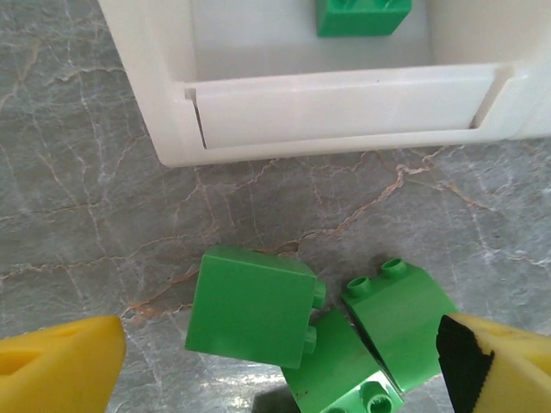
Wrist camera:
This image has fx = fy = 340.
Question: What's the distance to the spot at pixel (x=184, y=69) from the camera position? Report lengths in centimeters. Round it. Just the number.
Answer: 12

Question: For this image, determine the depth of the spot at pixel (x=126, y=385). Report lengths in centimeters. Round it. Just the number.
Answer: 14

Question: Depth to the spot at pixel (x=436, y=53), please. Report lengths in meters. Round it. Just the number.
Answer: 0.14

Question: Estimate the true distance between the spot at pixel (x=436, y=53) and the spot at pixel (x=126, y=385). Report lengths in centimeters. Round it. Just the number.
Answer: 19

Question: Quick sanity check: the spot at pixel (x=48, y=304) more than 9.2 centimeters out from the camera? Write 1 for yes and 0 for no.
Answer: 1

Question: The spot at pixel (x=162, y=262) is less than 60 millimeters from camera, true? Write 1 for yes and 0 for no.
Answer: 0

